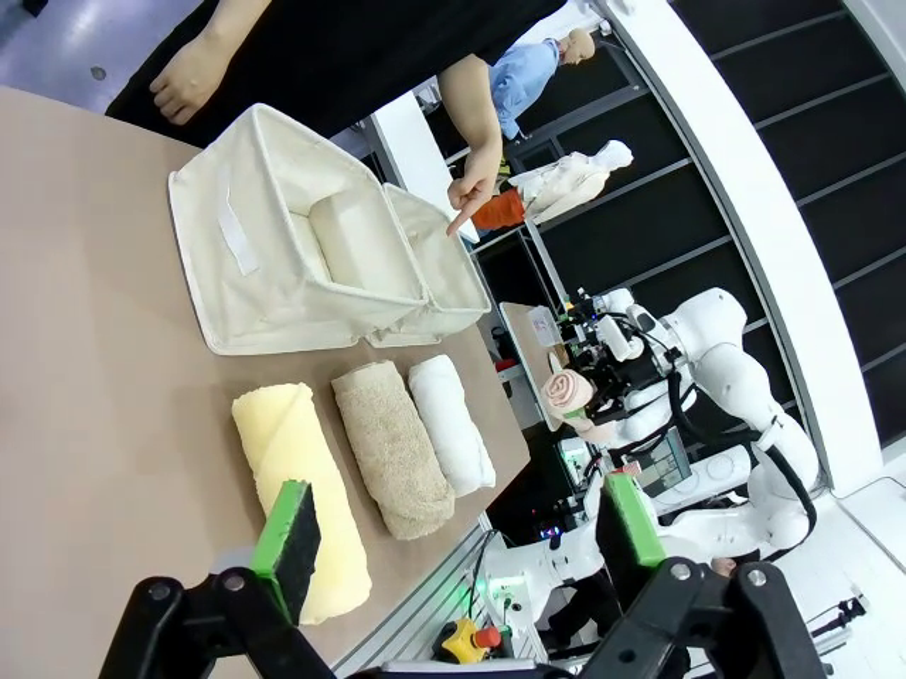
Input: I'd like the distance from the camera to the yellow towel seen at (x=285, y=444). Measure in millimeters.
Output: 417mm
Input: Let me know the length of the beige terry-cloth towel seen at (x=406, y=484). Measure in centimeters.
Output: 20.4cm
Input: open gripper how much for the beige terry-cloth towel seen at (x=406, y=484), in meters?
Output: 0.086m
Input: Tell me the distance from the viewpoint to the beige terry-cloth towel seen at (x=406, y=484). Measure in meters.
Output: 0.559m
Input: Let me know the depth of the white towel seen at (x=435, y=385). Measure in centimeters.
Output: 77.7cm
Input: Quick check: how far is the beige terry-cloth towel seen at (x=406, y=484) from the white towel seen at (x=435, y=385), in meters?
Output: 0.240m
